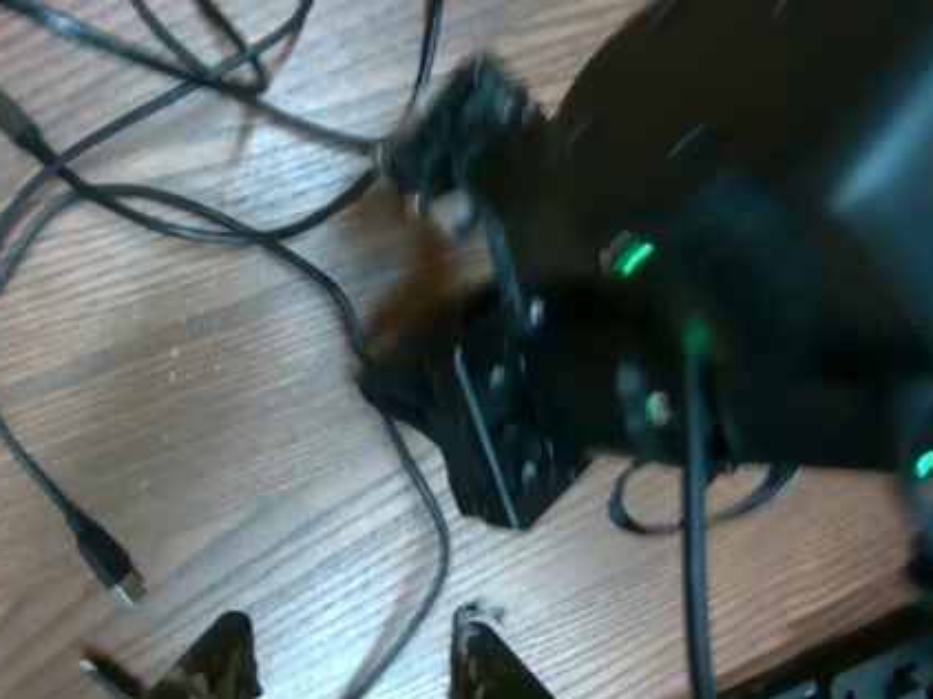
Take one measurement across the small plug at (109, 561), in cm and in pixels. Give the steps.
Actual size ≈ 5.0 cm
Endpoints: (69, 521), (144, 596)
Size in pixels = √((144 - 69)² + (596 - 521)²) = 106 px
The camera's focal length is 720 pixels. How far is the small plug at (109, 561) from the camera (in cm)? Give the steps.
Distance = focal length × actual size / size in pixels = 720 × 5.0 / 106 = 34.0 cm
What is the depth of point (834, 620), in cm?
40.6
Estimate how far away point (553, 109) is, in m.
0.330
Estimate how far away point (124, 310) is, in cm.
31.5
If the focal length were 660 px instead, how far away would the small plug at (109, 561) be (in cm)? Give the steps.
Distance = focal length × actual size / size in pixels = 660 × 5.0 / 106 = 31.1 cm
